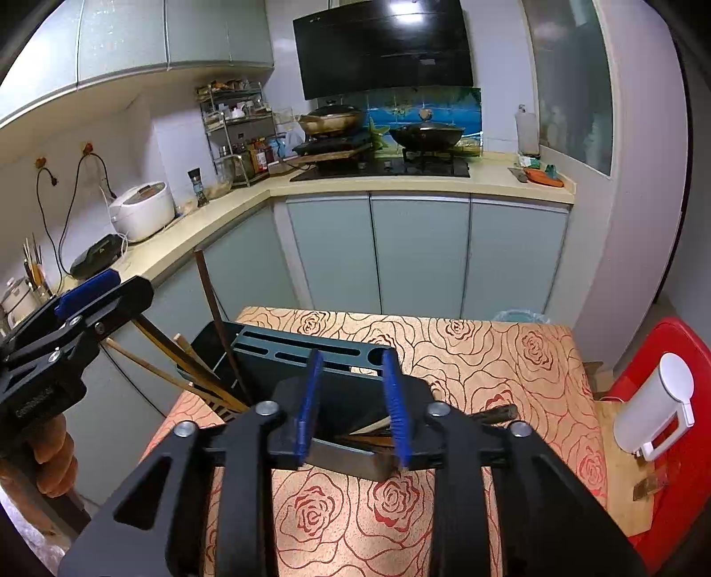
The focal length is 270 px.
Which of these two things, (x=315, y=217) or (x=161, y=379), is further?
(x=315, y=217)

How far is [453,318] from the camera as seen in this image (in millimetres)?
1157

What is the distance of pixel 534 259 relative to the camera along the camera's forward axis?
2.834 ft

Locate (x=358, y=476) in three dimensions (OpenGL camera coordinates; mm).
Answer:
(6, -212, -260)

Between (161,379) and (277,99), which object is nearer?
(161,379)

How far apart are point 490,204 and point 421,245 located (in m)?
0.308

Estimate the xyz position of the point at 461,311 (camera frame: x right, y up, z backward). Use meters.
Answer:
(0.467, -0.088, -1.121)

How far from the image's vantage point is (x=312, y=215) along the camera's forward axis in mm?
1083

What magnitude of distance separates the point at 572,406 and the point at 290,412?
40.1cm

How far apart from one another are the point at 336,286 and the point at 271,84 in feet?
4.220

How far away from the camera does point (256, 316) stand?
1.774 feet

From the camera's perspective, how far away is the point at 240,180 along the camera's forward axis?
119.4 cm

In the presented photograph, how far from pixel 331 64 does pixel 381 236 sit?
0.933m

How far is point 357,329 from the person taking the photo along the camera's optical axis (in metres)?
0.470

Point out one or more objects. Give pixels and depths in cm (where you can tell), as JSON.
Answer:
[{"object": "white dispenser", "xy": [658, 409]}, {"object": "rose tablecloth", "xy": [489, 369], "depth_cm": 36.0}]

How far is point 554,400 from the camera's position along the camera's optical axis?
0.286m

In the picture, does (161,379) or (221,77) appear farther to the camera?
(221,77)

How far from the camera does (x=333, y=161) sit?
1.191 meters
